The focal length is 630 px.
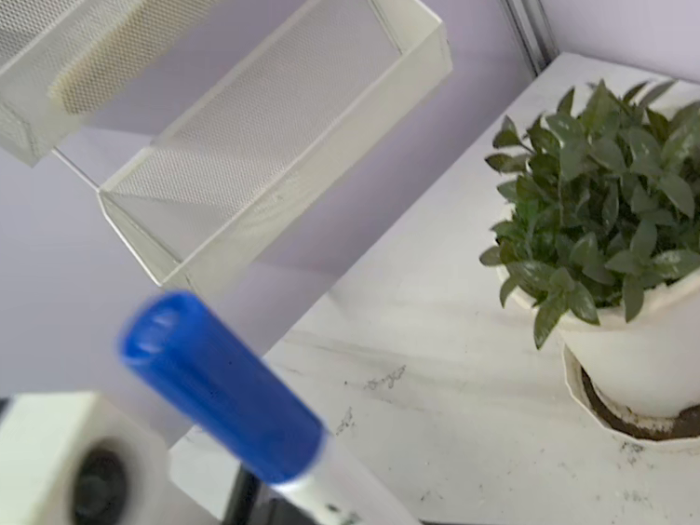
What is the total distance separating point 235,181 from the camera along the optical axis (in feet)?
2.176

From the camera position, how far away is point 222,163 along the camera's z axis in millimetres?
660

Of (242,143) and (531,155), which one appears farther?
(242,143)

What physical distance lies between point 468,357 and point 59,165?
1.342ft

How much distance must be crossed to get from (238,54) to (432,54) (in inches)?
7.78

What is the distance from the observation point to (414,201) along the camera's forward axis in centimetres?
81.2

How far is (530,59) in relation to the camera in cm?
79.8

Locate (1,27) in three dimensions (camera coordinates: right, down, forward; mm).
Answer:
(-266, -170, 578)

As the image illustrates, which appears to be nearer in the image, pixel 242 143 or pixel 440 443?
pixel 440 443

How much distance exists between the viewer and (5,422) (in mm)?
137

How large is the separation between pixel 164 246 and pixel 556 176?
425 mm

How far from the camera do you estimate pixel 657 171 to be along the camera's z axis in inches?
11.17

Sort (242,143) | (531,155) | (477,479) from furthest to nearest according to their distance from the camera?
(242,143)
(477,479)
(531,155)

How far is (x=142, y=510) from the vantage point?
0.144 metres

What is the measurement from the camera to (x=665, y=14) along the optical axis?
0.577 metres

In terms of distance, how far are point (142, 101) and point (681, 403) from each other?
53.4 centimetres

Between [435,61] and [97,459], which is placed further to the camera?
[435,61]

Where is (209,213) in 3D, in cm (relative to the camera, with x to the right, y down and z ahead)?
(-13.0, -4.2, 66.4)

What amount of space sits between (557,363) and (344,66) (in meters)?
0.356

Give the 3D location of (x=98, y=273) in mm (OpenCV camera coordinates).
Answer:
(-245, 14, 695)

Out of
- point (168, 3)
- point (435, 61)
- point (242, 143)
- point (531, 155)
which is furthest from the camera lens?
point (242, 143)

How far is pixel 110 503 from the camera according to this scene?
0.453 feet

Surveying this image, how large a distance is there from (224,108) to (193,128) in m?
0.035
